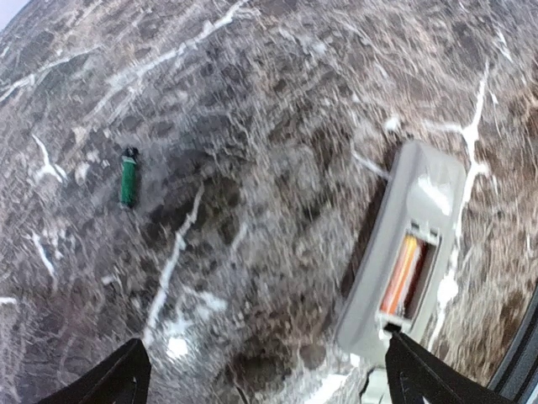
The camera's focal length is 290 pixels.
The left/right gap between the gripper fingers and the green-and-black battery seen at (128,199) measures 88 millimetres to the left.
The gap from the gripper tips to the orange battery seen at (406,271) is around 90 millimetres.
In the gripper frame, the vertical correction needed to align with the green-and-black battery seen at (128,199) is 19 millimetres up.
